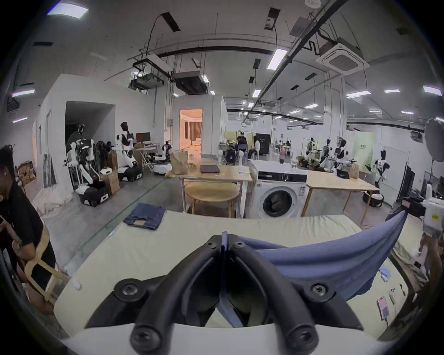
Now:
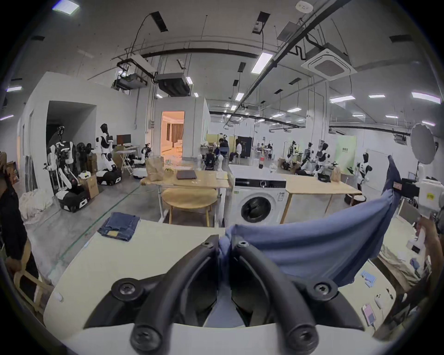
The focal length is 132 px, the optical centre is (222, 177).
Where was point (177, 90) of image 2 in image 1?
[194, 88]
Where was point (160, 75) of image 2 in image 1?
[176, 74]
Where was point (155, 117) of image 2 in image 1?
[173, 115]
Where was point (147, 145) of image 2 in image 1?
[167, 142]
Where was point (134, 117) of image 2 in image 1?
[152, 116]
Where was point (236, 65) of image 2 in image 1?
[251, 62]
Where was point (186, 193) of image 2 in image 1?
[208, 187]
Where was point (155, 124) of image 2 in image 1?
[173, 122]
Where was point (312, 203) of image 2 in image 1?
[330, 200]
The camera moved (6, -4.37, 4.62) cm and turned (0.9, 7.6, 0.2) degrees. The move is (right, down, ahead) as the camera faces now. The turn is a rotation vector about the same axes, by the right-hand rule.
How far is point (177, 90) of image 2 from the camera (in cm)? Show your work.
Same point in image 1: (194, 88)
Lens distortion: too large to triangulate
Depth ~ 437.9 cm
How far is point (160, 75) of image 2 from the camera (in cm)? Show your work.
Same point in image 1: (176, 74)
Lens distortion: too large to triangulate
Depth ~ 352.8 cm
